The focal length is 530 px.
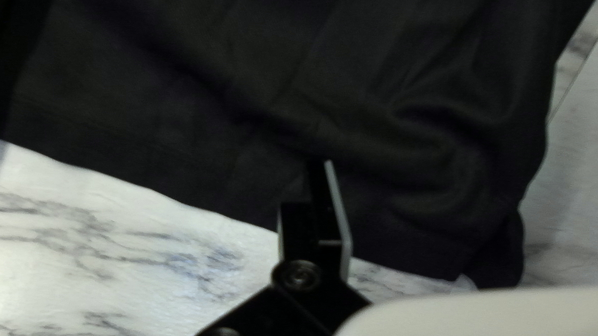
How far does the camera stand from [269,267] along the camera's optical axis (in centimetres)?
25.3

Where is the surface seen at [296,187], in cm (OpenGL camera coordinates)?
(-0.1, -0.9, -23.7)

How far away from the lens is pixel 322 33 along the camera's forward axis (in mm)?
212

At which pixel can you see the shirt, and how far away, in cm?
(430, 208), 24.2 cm

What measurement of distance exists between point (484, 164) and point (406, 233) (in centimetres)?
4.5

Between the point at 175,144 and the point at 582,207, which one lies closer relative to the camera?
the point at 175,144

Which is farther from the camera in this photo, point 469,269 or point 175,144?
point 469,269

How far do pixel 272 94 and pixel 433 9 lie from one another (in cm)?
7.2

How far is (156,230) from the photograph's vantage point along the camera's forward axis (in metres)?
0.241

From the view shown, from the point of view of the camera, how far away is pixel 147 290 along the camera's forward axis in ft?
0.826

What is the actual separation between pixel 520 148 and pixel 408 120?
46 mm

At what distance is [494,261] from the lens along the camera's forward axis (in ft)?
0.838

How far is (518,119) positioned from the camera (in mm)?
220

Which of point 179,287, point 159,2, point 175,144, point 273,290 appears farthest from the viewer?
point 179,287

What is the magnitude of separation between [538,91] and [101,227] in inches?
7.64

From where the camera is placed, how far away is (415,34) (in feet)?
0.716

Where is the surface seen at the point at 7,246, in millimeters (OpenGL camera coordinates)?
(-137, -37, -238)

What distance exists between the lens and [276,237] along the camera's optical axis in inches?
9.74
